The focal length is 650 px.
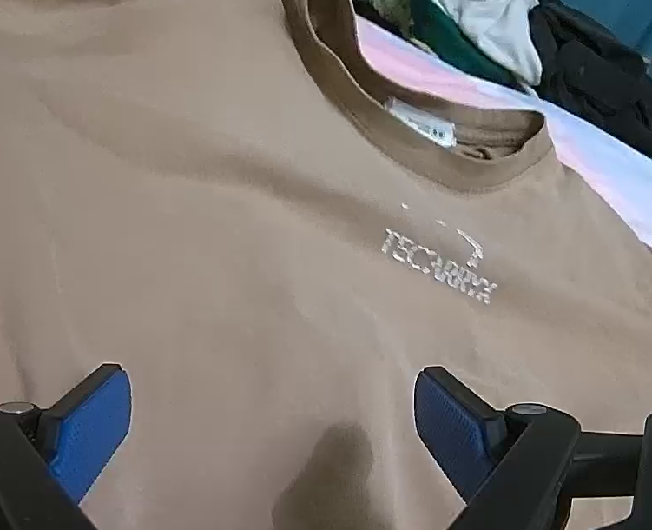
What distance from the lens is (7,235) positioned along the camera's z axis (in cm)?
18.1

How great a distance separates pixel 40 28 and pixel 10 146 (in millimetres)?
98

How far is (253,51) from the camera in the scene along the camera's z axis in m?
0.332

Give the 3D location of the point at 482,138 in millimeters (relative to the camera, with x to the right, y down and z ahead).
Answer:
(106, -84, 426)

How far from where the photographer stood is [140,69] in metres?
0.284

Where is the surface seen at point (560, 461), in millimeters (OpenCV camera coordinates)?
(33, 28, 85)

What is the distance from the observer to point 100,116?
0.240 metres

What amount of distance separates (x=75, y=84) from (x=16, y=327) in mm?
128

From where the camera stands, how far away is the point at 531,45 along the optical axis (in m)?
1.225

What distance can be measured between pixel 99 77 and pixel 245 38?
0.323 ft

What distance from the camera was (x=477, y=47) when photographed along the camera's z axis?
1.201 m

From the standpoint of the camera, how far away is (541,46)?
1.256m

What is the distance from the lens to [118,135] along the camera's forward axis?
0.777ft

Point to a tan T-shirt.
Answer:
(181, 182)
